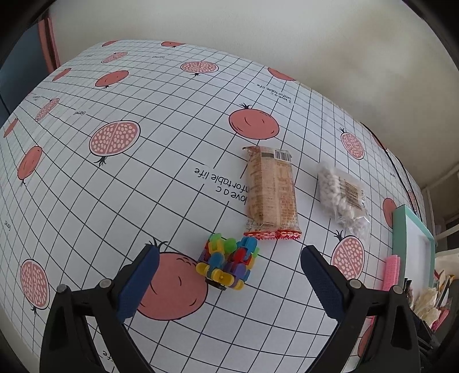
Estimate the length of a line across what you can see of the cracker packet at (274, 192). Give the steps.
True size ~ 4.4 cm
Edge pixels: (248, 192), (294, 192)
Size in the image = 294 - 248 = 46 px
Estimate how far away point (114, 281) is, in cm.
6.4
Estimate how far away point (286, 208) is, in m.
0.151
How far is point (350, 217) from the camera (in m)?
0.158
